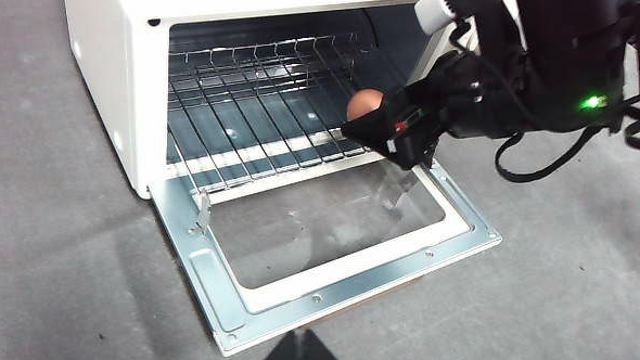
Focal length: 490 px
Q: Which lateral direction decreases the gripper's distance from the egg?
A: right
Q: Holding the gripper in place, would the rack at (257, 111) need a rightward shift to come in line with it?
A: yes
